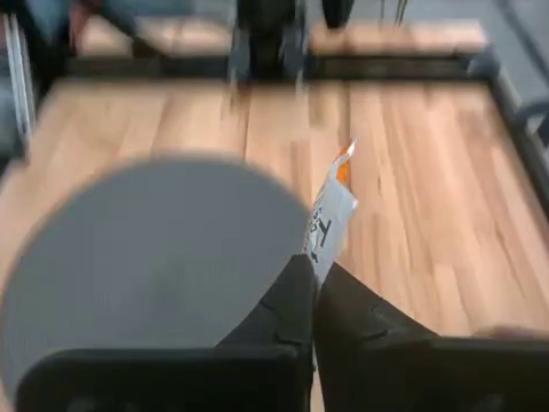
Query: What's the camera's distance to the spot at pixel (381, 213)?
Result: Estimated at 19 inches.
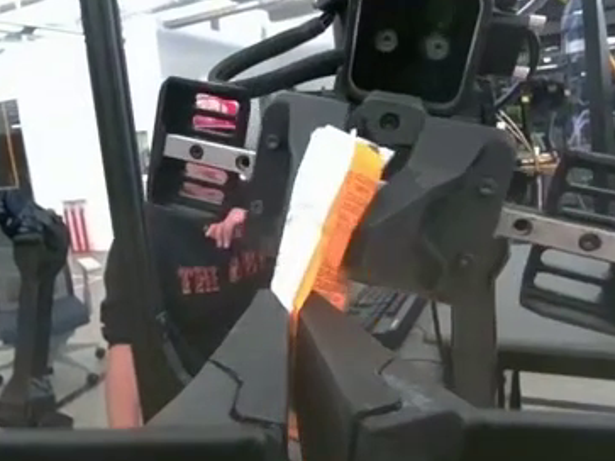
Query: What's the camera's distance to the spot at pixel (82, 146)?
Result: Estimated at 162 inches.
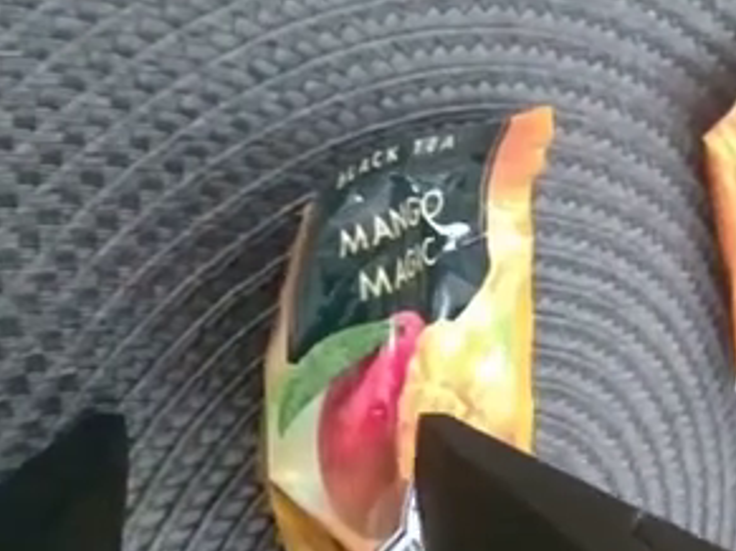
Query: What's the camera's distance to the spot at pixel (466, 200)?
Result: Estimated at 4 inches.
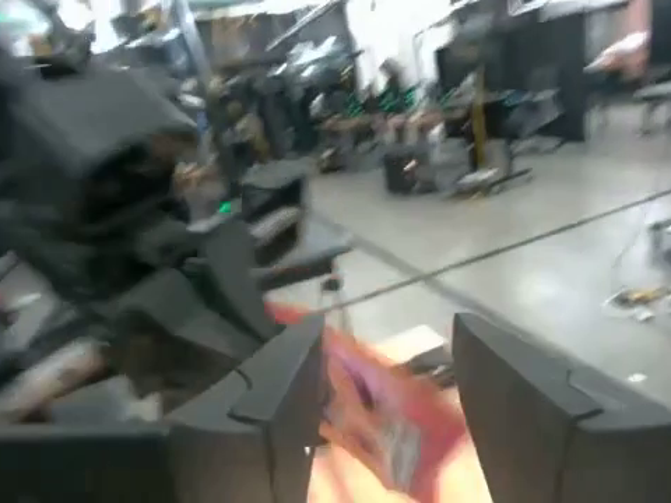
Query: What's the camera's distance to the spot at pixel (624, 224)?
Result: Estimated at 124 inches.
